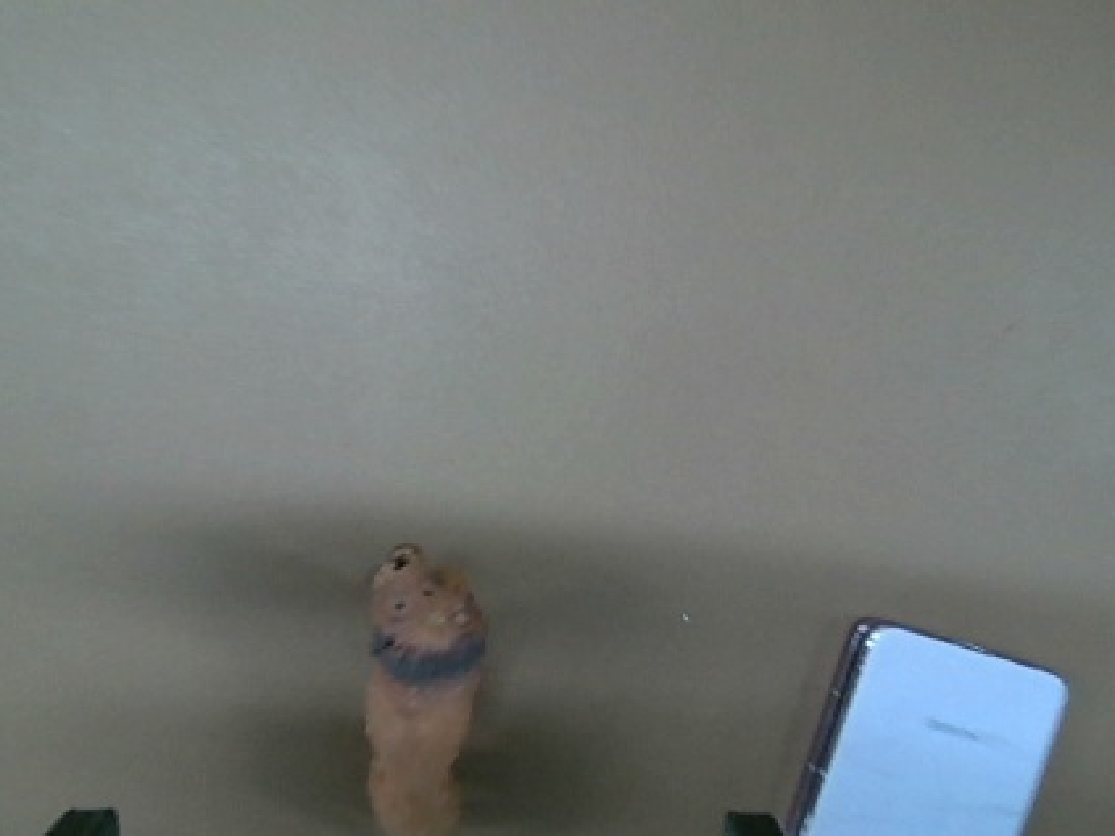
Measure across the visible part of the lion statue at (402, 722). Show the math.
True span ≈ 3.2 cm
Opposite edges: (363, 721), (471, 726)
Span in the image = √((471 - 363)² + (726 - 721)²) = 108 px
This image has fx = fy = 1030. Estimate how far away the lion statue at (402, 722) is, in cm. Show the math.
Depth = focal length · true span / span in the image = 1030 · 3.2 / 108 = 30.5 cm
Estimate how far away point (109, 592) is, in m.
0.331
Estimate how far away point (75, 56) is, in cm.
31.6
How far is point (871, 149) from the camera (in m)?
0.347
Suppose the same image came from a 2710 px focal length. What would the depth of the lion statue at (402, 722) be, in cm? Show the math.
Depth = focal length · true span / span in the image = 2710 · 3.2 / 108 = 80.3 cm
